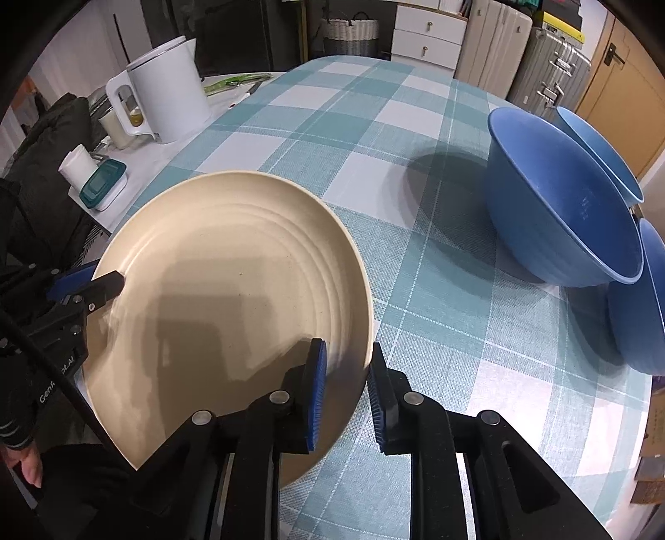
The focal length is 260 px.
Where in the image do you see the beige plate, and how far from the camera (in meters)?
(232,291), 0.151 meters

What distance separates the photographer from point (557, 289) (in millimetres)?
169

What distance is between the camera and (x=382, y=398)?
79 millimetres

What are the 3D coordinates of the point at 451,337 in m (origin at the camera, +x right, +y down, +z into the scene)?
(0.071, 0.032, 0.154)

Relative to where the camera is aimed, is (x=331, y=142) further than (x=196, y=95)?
No

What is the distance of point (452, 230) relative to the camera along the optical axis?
186 millimetres

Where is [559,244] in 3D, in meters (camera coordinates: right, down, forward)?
(0.119, -0.024, 0.101)

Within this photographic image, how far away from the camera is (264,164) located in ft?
0.699

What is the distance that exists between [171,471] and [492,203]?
21.8 cm

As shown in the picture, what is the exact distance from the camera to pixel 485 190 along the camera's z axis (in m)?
0.162

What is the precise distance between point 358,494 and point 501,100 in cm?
61.1

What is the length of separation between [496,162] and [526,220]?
40 mm

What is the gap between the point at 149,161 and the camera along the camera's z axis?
0.357 meters

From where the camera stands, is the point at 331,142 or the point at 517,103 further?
the point at 517,103

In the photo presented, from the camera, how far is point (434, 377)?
0.475 feet

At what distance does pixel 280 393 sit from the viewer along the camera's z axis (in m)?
0.080

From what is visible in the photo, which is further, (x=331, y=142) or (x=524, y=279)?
(x=331, y=142)

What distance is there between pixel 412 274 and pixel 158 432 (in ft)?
0.672
